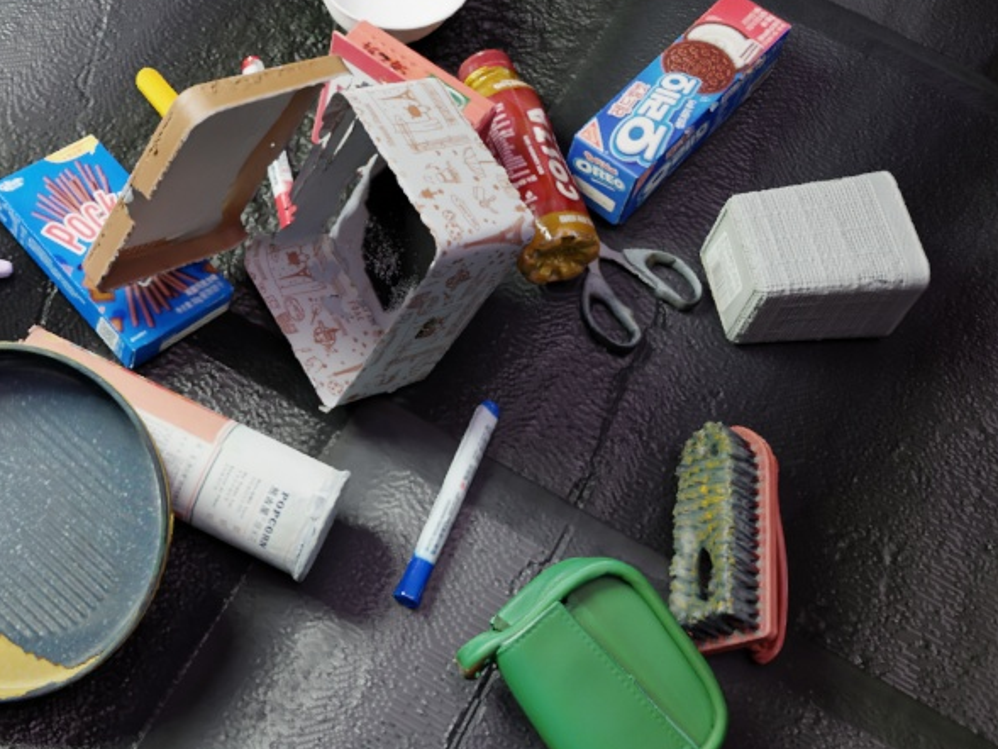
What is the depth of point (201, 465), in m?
0.899
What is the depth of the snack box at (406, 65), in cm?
104.9
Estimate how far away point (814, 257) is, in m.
0.999
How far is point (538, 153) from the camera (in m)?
1.046
